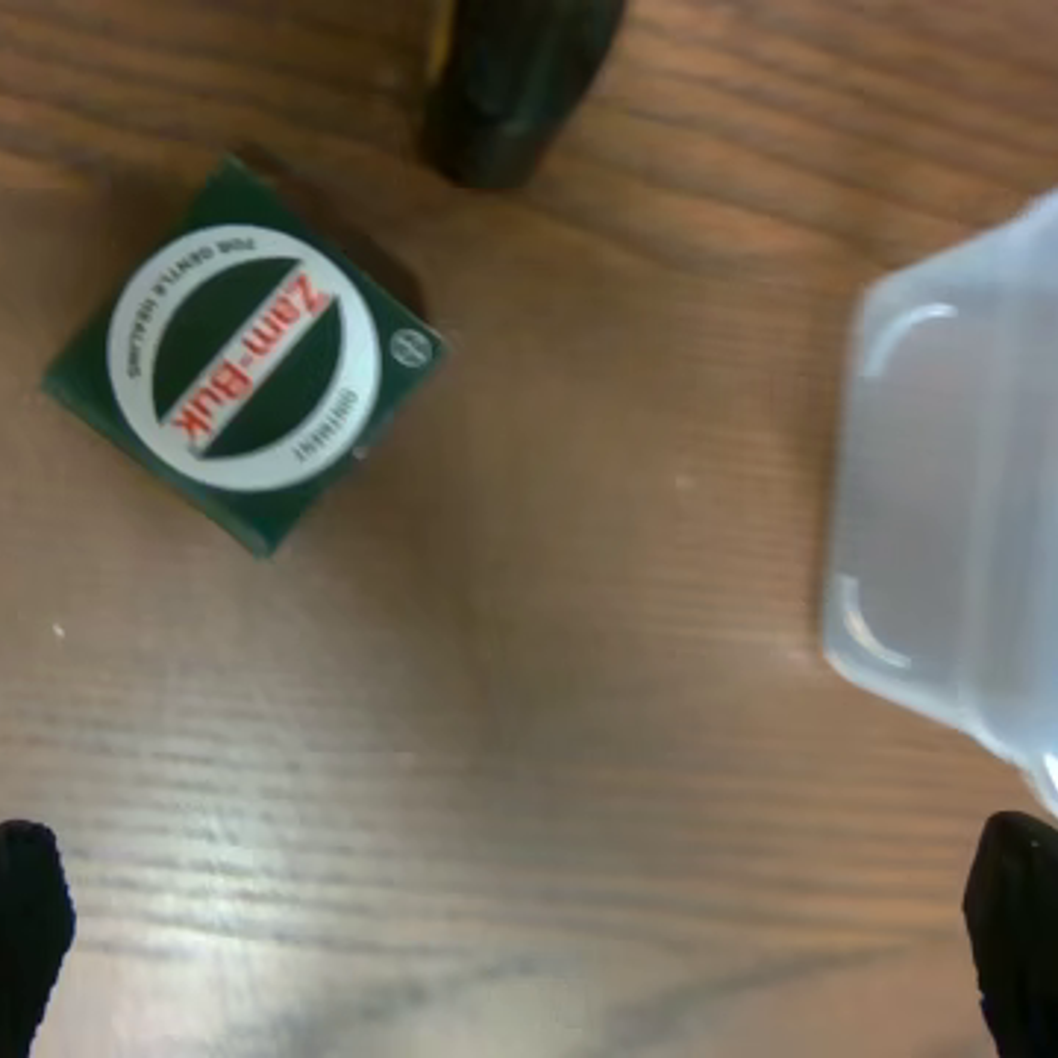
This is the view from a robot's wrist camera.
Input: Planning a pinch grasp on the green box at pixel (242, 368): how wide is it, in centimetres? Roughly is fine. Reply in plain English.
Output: The estimated width of the green box at pixel (242, 368) is 6cm.
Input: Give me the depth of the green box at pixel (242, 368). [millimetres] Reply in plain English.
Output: The green box at pixel (242, 368) appears at a camera distance of 203mm.
